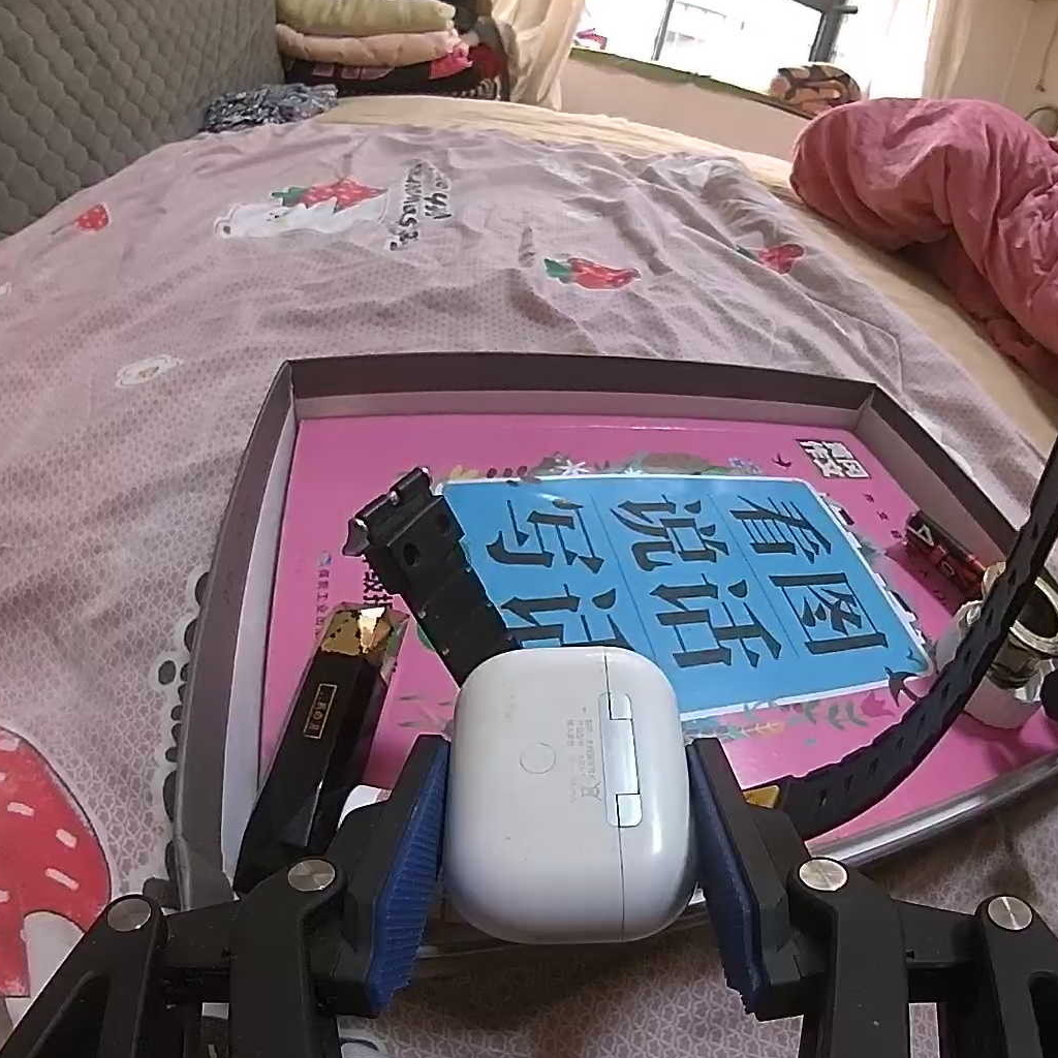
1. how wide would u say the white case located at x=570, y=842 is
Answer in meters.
0.041
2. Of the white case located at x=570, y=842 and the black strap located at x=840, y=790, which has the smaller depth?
white case
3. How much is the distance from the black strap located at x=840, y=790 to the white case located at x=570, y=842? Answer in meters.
0.062
